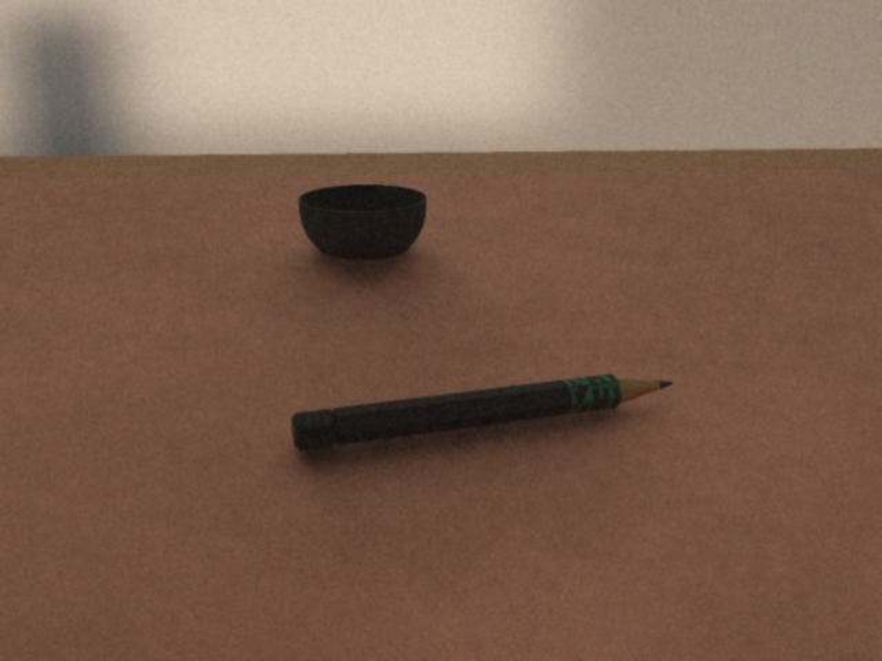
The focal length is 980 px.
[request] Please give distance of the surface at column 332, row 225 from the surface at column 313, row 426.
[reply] 17 centimetres.
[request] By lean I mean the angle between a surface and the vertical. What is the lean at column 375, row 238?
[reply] 18°.
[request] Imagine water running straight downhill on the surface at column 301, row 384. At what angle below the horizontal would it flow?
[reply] 0°.
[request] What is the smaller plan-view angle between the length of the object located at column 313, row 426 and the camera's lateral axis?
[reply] 17°.
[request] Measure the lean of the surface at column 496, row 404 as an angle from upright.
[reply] 30°.
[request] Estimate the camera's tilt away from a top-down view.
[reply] 70°.
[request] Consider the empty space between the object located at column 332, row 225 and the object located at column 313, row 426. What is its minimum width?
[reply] 15 centimetres.
